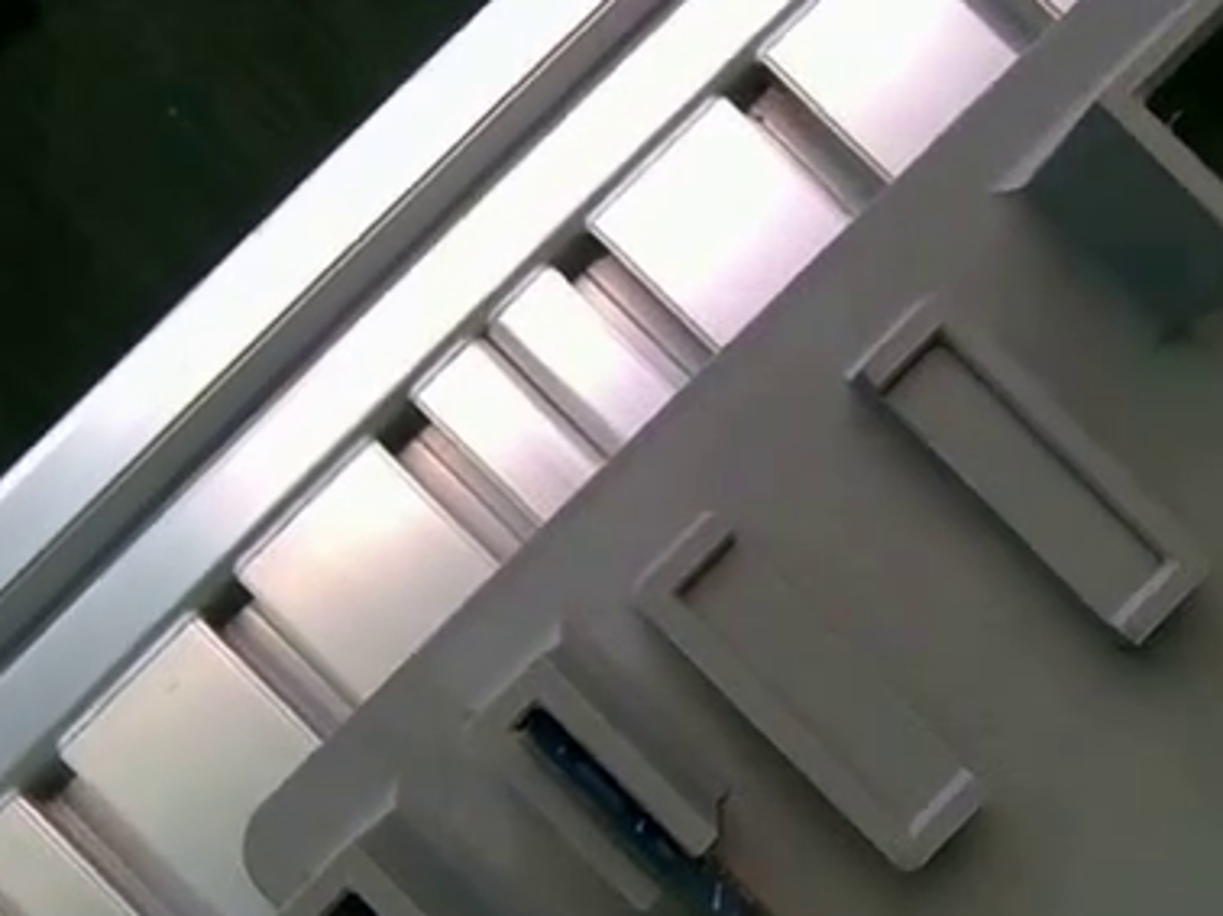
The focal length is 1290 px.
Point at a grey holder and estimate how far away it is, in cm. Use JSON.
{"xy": [991, 425], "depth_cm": 19.1}
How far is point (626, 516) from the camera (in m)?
0.20
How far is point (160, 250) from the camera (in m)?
1.02
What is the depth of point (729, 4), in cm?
21.0
